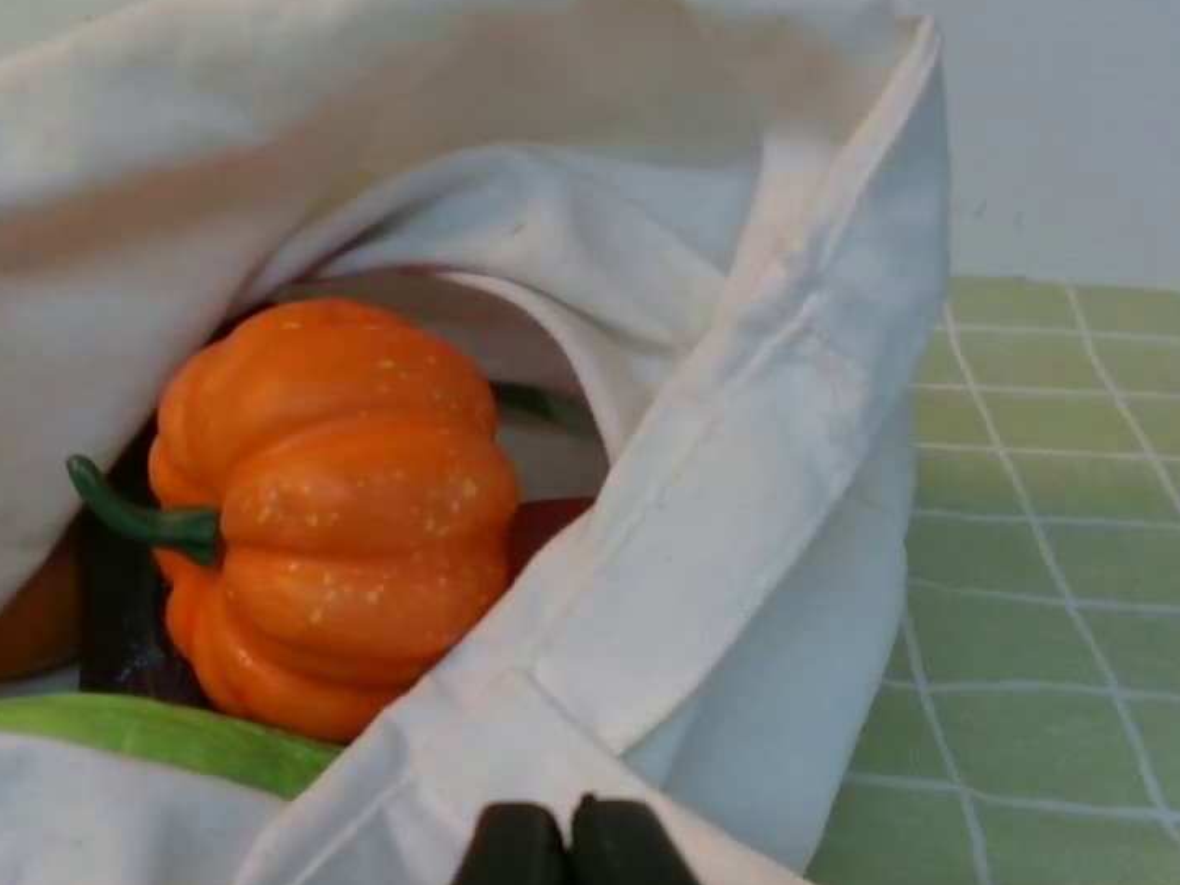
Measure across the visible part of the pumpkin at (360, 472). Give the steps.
Actual size ≈ 7.9 cm
Opposite edges: (171, 634), (479, 372)
Size in the image = sqrt((479 - 171)^2 + (634 - 372)^2) = 404 px
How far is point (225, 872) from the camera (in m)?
0.18
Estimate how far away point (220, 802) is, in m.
0.18
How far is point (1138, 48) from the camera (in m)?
0.51
